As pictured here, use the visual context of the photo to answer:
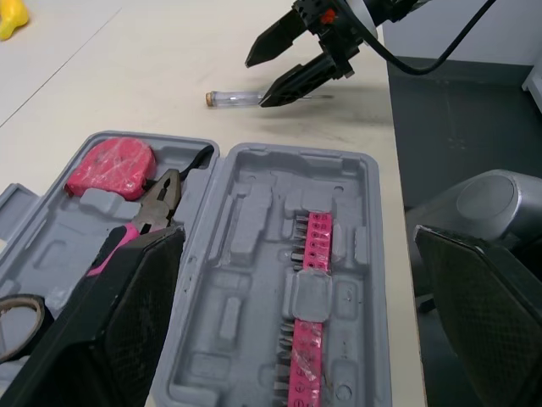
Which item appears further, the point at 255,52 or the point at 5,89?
the point at 5,89

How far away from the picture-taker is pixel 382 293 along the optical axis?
0.656 feet

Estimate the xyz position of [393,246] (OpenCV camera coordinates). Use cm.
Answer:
(8.6, 2.9, 23.7)

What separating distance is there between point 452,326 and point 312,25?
0.252m

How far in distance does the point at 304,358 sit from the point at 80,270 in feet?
0.502

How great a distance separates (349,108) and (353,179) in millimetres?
101

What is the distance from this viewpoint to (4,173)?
288 millimetres

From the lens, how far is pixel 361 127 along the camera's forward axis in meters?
0.315

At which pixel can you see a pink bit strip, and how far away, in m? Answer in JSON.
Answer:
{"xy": [306, 348], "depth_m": 0.182}

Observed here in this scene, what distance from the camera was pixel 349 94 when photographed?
34.7 centimetres

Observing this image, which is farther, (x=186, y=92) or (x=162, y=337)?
(x=186, y=92)

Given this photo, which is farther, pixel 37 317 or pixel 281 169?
pixel 281 169

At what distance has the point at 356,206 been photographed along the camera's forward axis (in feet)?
0.819

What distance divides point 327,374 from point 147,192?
0.186 meters

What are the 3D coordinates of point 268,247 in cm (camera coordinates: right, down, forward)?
(-0.2, 2.9, 22.8)

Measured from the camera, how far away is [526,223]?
0.309m

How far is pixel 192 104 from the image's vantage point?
34.3 centimetres

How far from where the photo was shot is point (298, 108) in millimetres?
335
